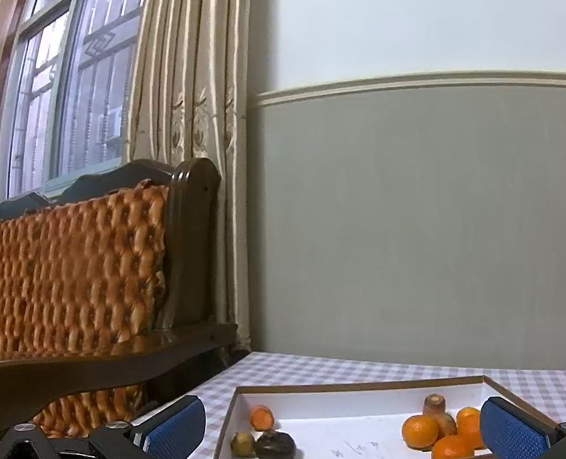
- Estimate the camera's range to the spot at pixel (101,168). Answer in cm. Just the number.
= 122.3
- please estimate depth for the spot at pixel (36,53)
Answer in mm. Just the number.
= 1780
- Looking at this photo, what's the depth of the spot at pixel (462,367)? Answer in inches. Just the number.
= 27.8
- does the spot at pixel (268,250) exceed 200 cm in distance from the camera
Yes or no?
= No
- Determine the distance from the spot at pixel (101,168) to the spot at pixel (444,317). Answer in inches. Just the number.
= 42.0
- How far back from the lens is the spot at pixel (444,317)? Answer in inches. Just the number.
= 28.6
